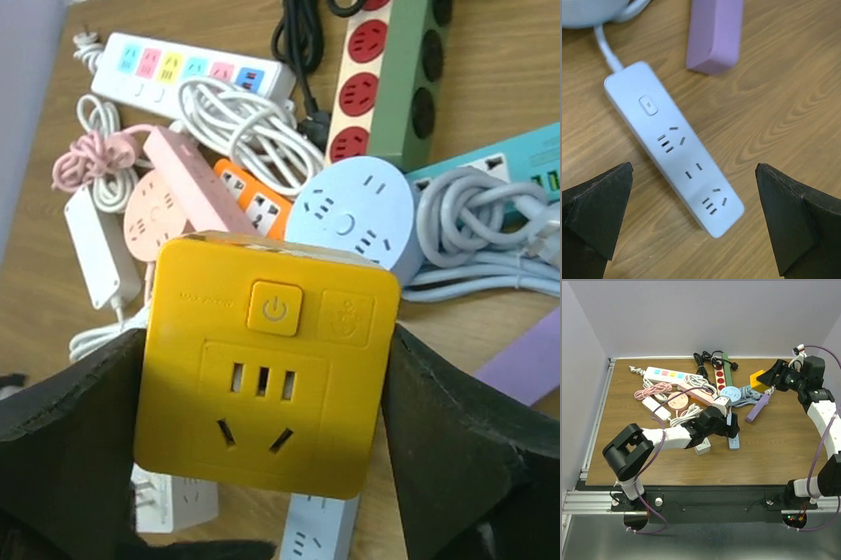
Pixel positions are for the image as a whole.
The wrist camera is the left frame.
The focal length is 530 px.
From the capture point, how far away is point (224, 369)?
127mm

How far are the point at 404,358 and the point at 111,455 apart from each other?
6.7 centimetres

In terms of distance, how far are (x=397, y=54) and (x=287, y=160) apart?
134mm

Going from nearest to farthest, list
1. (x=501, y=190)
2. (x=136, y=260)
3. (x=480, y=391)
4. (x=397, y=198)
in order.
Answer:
(x=480, y=391) → (x=501, y=190) → (x=397, y=198) → (x=136, y=260)

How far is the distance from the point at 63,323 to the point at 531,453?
2.195 feet

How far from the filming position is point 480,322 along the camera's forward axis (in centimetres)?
35.9

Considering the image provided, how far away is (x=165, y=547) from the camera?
285mm

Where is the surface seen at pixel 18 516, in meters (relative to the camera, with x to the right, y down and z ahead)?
(-0.037, 0.034, 0.076)

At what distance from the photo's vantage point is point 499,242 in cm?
31.7

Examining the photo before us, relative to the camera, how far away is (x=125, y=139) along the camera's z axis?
1.764 ft

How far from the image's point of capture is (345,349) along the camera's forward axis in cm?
12.7

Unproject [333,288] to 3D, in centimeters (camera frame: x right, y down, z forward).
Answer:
(1.3, 0.2, 12.6)

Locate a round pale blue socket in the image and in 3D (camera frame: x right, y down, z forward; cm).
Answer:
[350,217], at (4.7, -4.2, 35.2)

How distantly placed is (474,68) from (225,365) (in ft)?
1.160

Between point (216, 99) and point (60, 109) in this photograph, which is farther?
point (60, 109)

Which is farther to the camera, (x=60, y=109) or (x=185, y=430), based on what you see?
(x=60, y=109)

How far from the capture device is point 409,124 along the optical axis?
0.368m

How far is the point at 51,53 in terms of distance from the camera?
84.1 centimetres

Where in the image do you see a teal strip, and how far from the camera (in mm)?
[536,163], 321 mm

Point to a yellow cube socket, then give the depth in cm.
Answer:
(267,365), 12.7 cm
